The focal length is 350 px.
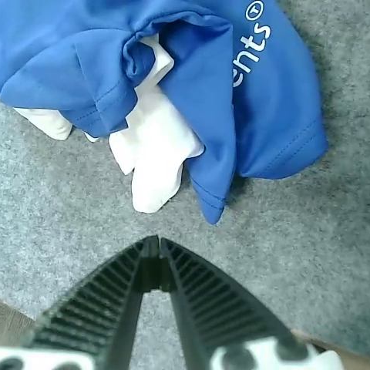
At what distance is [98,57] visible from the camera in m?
0.189

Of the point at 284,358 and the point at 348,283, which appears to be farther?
the point at 348,283

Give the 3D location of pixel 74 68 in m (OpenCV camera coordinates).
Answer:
(-0.062, -0.066, 0.197)

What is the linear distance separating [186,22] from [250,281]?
0.584ft

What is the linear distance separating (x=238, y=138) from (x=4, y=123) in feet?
0.713

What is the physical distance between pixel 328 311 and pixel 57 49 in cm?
23.7

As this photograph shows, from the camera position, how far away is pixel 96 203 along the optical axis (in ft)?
0.940

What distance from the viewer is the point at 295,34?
0.213 metres

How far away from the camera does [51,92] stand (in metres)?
0.214

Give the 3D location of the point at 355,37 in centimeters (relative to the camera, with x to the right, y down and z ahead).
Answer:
(11.5, -10.0, 23.9)

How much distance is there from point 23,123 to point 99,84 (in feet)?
0.486

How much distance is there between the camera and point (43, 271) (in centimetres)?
29.6

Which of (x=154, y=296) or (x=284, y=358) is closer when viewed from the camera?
(x=284, y=358)

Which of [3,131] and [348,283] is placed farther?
[3,131]

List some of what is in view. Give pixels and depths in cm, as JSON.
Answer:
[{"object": "white shirt", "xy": [158, 154], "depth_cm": 23.0}, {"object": "blue shirt", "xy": [242, 100], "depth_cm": 23.0}]

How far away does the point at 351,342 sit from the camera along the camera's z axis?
0.756ft

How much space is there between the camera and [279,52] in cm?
21.6

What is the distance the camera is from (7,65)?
0.217 m
